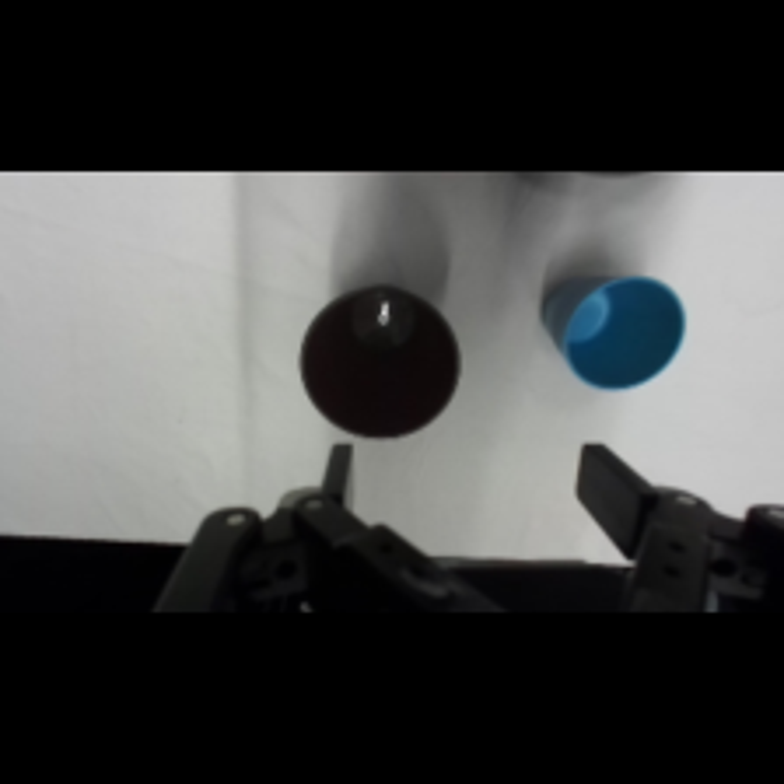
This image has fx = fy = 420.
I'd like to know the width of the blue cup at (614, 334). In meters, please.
0.084
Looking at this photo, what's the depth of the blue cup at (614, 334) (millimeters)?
348
